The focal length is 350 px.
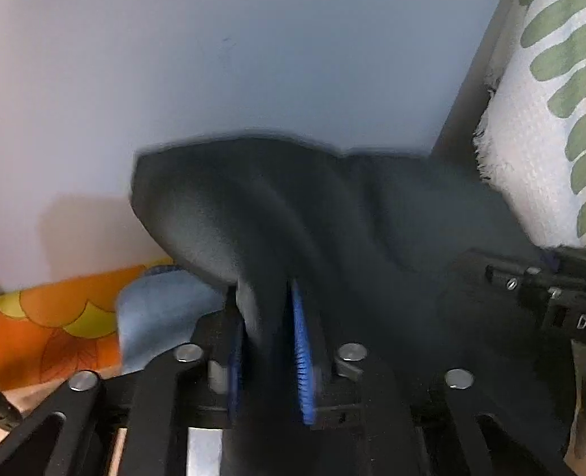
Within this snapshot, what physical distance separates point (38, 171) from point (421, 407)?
0.20 m

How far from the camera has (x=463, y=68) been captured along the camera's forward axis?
0.988ft

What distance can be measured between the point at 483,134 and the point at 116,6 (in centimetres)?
35.5

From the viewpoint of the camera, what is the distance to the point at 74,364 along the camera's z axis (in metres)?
0.18

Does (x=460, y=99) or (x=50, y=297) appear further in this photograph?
(x=460, y=99)

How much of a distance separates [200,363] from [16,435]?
1.89 inches

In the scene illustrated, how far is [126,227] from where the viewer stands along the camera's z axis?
21.4cm

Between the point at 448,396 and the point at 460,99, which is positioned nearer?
the point at 448,396

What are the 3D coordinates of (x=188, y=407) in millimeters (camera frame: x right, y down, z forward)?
(-22, 38, 67)

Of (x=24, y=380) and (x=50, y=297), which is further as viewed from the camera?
(x=50, y=297)

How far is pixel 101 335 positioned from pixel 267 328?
161 mm

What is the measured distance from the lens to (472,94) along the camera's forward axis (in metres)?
0.33

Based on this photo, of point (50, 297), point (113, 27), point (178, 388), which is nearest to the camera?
point (178, 388)

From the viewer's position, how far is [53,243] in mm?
187

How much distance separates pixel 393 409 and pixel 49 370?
0.697 feet

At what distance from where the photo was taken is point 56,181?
0.528 feet

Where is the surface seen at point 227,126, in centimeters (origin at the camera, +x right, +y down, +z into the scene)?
(-4.0, -6.7, 20.3)

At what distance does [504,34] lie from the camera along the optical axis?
278 millimetres

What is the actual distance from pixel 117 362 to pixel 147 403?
16.5 centimetres

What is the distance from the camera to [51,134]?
14.2 centimetres

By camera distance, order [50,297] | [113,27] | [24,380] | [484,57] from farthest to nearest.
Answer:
1. [484,57]
2. [50,297]
3. [24,380]
4. [113,27]

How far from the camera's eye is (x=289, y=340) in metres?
0.11

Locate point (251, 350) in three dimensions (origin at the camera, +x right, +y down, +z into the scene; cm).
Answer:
(-1.2, 3.4, 10.1)
